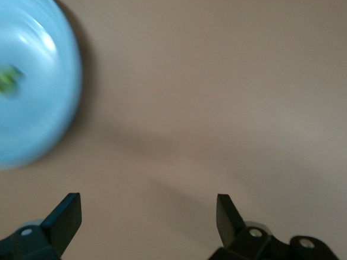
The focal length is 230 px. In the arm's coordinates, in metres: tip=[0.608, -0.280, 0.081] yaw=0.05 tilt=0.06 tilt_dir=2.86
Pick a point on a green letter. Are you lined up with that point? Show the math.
Green letter: at (3, 80)
Spot straight below the gripper: (158, 171)
Gap right in the picture: about -0.161 m
Gap up in the picture: about 0.102 m
Picture right, in the arm's axes = (cos(yaw), sin(yaw)) = (cos(0.05), sin(0.05)) = (0.999, 0.050)
Picture up, in the arm's axes = (-sin(yaw), cos(yaw)) = (-0.050, 0.999)
Move = gap right * picture right + gap up * picture up = -0.161 * (0.999, 0.050) + 0.102 * (-0.050, 0.999) = (-0.166, 0.094) m
New position = tip + move = (0.608, -0.280) + (-0.166, 0.094) = (0.442, -0.186) m
Length of the move = sqrt((-0.166)^2 + 0.094^2) = 0.191 m
Lined up (within 0.02 m)? 0.191 >= 0.02, so no
